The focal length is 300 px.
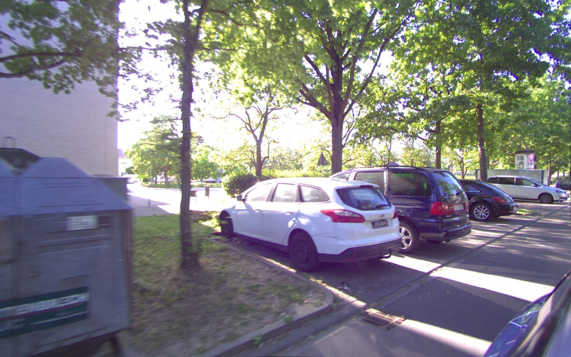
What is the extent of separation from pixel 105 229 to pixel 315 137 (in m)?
18.9

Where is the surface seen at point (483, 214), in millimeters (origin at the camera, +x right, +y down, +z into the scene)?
(7316, 1381, 10721)

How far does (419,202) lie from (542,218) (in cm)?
896

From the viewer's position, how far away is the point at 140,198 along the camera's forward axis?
19239 mm

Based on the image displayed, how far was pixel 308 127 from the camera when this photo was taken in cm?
2230

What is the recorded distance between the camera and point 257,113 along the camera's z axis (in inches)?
801

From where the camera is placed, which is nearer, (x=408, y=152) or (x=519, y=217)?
(x=519, y=217)

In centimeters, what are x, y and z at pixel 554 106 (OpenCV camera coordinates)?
(3029, -734, 3274)

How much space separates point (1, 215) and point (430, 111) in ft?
54.1

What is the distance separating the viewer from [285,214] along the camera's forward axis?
204 inches

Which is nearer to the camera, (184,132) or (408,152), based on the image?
(184,132)

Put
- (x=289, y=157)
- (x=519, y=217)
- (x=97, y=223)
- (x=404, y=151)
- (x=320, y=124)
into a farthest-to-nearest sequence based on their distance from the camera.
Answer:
(x=289, y=157), (x=404, y=151), (x=320, y=124), (x=519, y=217), (x=97, y=223)

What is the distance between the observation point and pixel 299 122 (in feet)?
72.3

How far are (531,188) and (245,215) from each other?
21947 mm

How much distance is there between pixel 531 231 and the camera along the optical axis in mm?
8471

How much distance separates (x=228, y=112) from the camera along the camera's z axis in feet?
61.8

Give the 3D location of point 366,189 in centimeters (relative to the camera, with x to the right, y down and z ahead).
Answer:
(138, 23, 477)

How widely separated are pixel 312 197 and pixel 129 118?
7544 mm

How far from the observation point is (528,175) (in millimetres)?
20075

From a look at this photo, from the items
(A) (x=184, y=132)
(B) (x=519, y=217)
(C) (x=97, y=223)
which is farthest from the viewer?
(B) (x=519, y=217)

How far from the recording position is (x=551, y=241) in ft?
23.0

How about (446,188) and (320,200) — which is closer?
(320,200)

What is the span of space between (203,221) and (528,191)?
21838 mm
